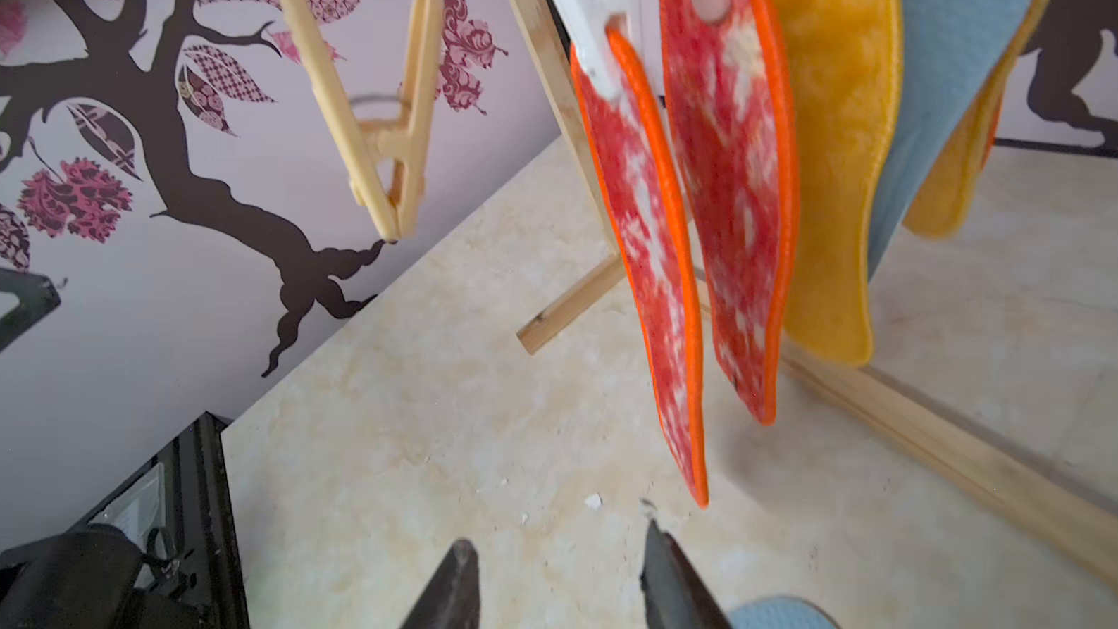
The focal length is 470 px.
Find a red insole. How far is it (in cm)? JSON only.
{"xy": [728, 91], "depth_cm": 16.3}
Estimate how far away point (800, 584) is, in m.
0.268
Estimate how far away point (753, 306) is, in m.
0.203
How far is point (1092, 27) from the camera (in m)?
0.363
